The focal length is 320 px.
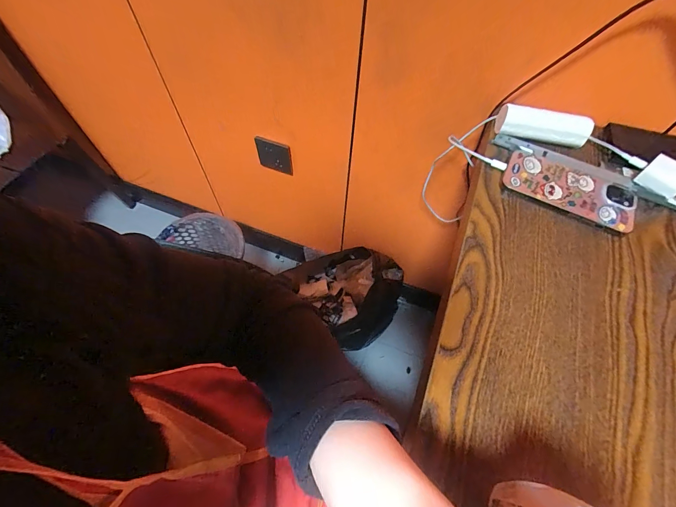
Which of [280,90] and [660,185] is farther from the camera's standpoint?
[280,90]

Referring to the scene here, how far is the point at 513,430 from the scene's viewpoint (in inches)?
10.35

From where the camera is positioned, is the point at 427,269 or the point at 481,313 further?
the point at 427,269

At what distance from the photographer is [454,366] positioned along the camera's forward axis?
28.5 centimetres

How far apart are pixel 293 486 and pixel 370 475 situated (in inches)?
10.35

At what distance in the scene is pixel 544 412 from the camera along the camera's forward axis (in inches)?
10.60

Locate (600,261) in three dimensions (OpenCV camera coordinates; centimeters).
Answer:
(27.4, 0.9, 33.9)

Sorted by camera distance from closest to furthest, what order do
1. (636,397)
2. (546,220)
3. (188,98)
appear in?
(636,397)
(546,220)
(188,98)

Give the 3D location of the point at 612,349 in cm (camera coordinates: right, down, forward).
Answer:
(25.0, 8.8, 29.6)

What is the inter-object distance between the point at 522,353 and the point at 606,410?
73 mm

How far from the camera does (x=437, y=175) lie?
598mm

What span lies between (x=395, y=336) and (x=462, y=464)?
30.39 inches

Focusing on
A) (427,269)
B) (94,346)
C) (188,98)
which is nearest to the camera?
(94,346)

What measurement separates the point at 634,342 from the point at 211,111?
0.793 meters

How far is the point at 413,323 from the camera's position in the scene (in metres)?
1.010

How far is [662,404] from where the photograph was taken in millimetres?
274

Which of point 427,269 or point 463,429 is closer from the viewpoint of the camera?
point 463,429

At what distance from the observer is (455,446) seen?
0.256 m

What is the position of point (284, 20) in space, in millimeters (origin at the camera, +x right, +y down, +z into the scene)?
(-49, -215, 300)

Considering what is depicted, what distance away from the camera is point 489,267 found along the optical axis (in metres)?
0.331

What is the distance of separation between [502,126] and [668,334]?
0.894ft

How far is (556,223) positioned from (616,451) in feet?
0.712

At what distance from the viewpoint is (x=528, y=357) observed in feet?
0.956
